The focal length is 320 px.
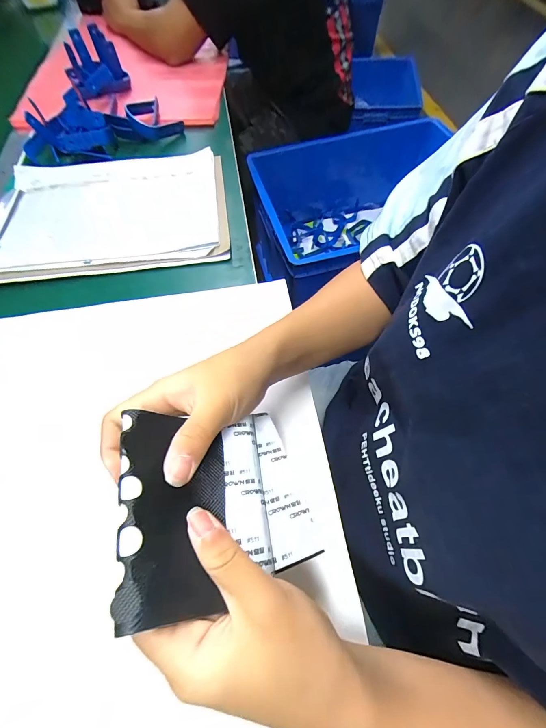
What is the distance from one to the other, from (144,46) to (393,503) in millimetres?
974

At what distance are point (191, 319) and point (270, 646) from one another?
13.21 inches

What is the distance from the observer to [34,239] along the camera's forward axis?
520 millimetres

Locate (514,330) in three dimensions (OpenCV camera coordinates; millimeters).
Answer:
(125, -17, 166)

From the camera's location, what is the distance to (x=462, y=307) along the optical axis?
18.5cm

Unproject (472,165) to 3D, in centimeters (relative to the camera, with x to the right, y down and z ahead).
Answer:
(12.0, -11.9, 19.3)

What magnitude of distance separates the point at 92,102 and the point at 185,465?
2.512 feet

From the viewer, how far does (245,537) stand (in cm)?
17.6

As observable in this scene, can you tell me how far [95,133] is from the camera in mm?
493

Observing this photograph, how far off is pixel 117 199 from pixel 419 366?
52.4cm

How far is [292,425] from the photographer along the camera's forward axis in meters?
0.31

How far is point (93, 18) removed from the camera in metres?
0.75

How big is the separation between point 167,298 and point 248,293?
0.315 ft

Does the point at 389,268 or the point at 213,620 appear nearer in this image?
the point at 213,620

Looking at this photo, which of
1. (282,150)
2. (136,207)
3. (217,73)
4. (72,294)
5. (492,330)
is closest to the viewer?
(492,330)

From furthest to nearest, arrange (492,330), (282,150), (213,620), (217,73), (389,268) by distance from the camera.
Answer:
(282,150) > (217,73) > (389,268) > (492,330) > (213,620)

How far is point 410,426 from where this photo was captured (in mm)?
220

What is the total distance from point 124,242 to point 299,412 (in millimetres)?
475

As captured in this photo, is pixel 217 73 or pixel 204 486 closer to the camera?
pixel 204 486

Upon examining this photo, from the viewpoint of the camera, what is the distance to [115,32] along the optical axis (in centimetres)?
70.1

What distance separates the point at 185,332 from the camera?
0.41m

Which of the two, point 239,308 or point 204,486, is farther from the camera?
point 239,308

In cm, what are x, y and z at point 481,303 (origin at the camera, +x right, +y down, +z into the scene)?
(11.5, -3.3, 17.8)
